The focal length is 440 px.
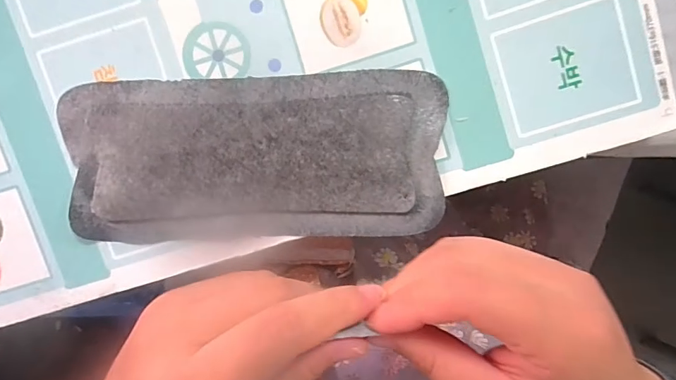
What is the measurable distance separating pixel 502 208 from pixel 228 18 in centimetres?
36.5

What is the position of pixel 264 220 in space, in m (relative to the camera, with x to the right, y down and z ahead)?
(-0.045, 0.018, 0.268)

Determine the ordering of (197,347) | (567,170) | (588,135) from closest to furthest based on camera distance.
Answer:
(197,347)
(588,135)
(567,170)

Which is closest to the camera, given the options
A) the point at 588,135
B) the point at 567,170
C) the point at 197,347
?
the point at 197,347

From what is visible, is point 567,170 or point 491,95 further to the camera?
point 567,170

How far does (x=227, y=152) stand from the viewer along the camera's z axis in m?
0.264

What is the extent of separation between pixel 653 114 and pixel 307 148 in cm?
20.1

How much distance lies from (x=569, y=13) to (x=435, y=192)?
127 millimetres

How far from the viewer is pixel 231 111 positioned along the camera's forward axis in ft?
0.863

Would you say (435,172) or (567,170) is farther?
(567,170)

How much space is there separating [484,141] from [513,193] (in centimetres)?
26.3

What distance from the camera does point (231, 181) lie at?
26.6 centimetres

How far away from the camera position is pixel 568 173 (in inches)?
18.76

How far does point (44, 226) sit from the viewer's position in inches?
10.78

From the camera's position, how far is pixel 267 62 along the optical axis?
26.4 centimetres

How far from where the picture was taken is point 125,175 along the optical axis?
0.265 meters

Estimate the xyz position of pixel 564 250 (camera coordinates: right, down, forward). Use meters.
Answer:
(0.248, 0.066, 0.478)

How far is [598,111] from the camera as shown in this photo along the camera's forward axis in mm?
253

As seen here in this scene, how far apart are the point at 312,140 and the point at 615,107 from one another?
177mm

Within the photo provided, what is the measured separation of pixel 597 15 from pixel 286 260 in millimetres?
277

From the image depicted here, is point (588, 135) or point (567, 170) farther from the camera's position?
point (567, 170)

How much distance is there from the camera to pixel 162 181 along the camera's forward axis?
0.873ft

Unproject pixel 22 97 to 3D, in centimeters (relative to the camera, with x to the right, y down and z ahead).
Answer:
(-19.1, -5.6, 26.4)
